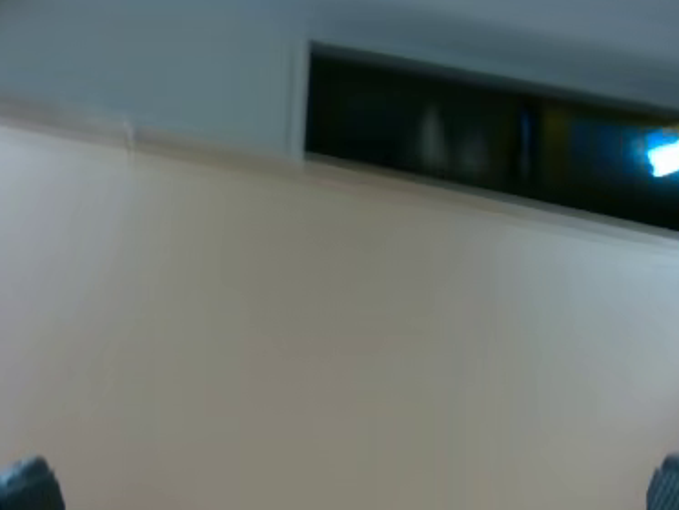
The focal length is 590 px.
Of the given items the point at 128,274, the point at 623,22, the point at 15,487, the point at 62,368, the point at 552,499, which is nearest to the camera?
the point at 15,487

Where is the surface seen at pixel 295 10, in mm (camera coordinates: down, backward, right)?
(-699, -1721, -124)

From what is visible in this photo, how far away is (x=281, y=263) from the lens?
75.8 centimetres

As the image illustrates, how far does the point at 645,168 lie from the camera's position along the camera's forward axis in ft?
6.670

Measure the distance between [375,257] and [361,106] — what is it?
114.4 centimetres

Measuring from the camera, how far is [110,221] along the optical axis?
0.716m

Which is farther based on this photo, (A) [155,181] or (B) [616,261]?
(B) [616,261]

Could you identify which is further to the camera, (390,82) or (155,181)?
(390,82)

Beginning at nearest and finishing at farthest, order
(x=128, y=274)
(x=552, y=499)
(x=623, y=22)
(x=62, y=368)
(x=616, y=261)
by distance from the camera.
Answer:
1. (x=62, y=368)
2. (x=128, y=274)
3. (x=552, y=499)
4. (x=616, y=261)
5. (x=623, y=22)

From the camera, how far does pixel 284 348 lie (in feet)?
2.380

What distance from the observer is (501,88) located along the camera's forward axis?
196.7cm

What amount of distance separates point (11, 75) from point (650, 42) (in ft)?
5.766

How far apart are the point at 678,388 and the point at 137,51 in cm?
162.0

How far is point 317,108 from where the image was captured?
1.805m

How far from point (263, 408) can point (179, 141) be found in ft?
1.166

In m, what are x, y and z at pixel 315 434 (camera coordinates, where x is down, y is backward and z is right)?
(0.216, -0.703, -0.028)

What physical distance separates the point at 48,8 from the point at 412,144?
44.05 inches

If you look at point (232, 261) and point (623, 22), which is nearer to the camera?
point (232, 261)

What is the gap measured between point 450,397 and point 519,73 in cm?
132.6

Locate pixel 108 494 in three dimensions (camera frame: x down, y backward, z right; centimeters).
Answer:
(25.7, -62.8, -24.7)

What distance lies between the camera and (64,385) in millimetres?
650

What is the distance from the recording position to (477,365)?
78.9 centimetres

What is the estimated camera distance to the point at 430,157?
1.858 metres
